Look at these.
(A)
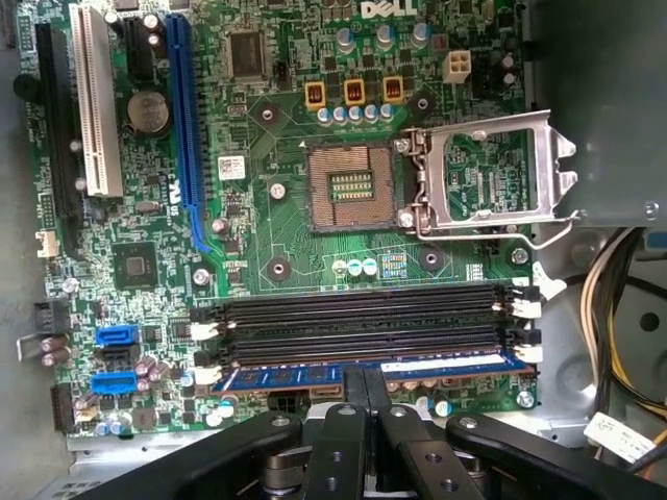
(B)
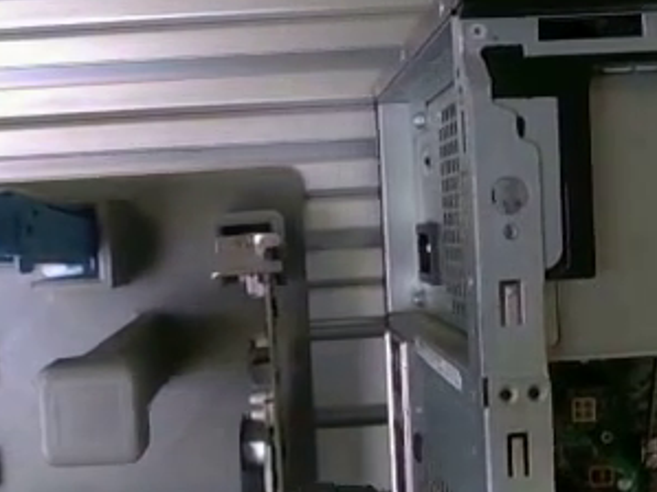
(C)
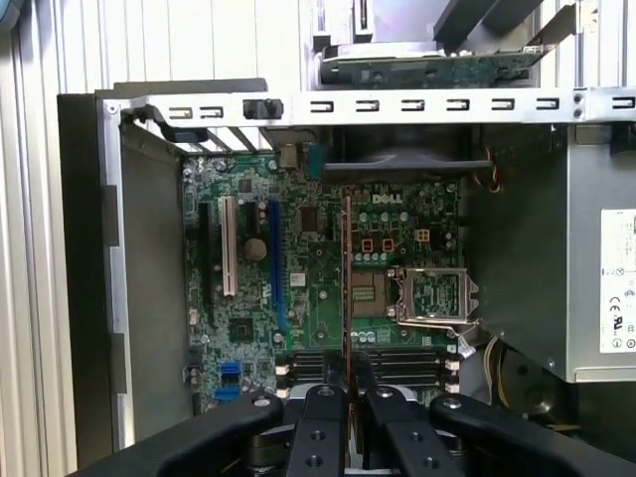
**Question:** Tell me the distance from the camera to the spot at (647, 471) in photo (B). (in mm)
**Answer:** 382 millimetres

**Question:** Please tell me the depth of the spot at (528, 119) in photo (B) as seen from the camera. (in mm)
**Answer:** 219 millimetres

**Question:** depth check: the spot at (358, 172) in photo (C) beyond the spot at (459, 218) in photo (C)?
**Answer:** nope

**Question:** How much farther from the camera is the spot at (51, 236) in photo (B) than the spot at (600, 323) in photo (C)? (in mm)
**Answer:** 65 millimetres

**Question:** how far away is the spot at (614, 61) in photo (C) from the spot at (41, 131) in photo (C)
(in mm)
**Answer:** 529 millimetres

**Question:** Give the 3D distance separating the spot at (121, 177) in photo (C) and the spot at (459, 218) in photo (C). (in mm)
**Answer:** 274 millimetres

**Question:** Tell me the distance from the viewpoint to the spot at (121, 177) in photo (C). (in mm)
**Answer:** 201 millimetres

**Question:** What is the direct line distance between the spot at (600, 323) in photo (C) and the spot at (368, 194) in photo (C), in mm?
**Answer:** 196 millimetres

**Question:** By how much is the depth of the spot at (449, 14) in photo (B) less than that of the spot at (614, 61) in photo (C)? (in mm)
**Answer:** 128 millimetres

